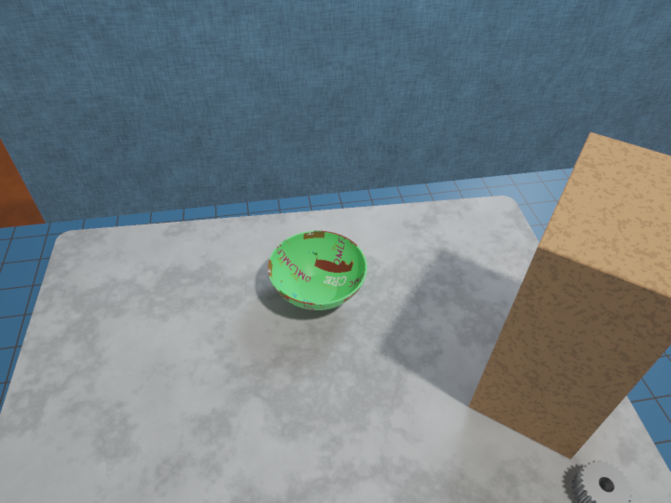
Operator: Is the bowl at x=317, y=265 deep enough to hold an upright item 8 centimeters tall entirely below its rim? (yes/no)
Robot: No
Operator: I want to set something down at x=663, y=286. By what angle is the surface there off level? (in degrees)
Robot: 0 degrees
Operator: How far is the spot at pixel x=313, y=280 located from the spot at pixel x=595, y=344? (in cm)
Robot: 31 centimeters
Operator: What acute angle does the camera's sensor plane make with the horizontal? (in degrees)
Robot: 43 degrees
